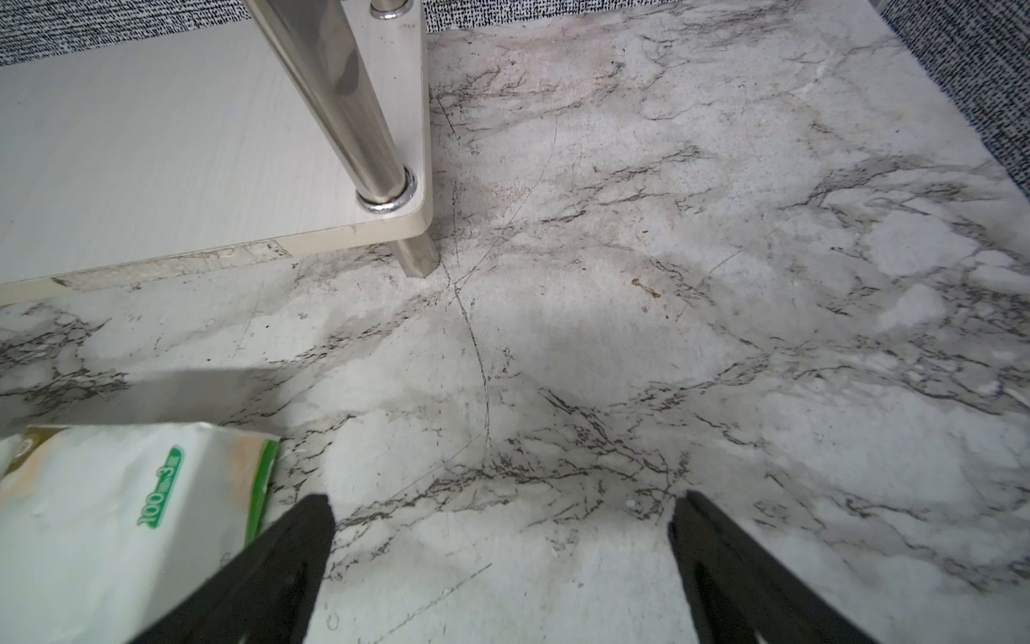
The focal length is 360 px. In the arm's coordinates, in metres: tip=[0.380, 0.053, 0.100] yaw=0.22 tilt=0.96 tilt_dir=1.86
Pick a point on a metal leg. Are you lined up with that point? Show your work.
Metal leg: pixel (416, 253)
Spot straight below the gripper: (520, 520)
Gap right in the picture ≈ -0.060 m
Gap up in the picture ≈ 0.133 m
Picture right, in the arm's axes = (cos(yaw), sin(yaw)) = (cos(0.22), sin(0.22)) = (0.976, 0.218)
Picture up, in the arm's axes = (-sin(yaw), cos(yaw)) = (-0.218, 0.976)
Move = gap right × picture right + gap up × picture up = -0.060 × (0.976, 0.218) + 0.133 × (-0.218, 0.976) = (-0.088, 0.117) m
Goal = tip + move = (0.380, 0.053) + (-0.088, 0.117) = (0.292, 0.170) m
Length of the move = √((-0.088)² + 0.117²) = 0.146 m
Lined up (within 0.02 m)? 0.146 ≥ 0.02, so no
